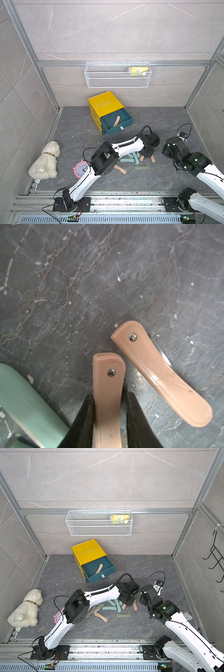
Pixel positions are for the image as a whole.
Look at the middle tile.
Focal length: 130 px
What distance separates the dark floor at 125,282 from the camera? about 8.7 cm
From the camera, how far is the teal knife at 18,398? about 9.3 cm
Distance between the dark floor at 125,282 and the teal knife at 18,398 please about 11.1 cm
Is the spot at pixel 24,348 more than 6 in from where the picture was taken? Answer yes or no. no
